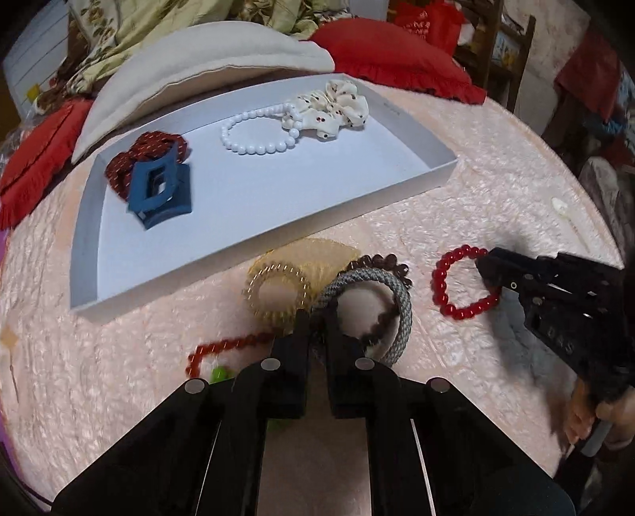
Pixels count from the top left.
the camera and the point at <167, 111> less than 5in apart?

Nope.

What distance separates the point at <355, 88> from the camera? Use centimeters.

About 21.7cm.

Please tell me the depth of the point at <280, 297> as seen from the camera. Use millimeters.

About 147mm.

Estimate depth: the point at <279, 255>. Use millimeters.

About 159mm.

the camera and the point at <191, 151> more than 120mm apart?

Yep.

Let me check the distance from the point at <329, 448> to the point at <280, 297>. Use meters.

About 0.096m.

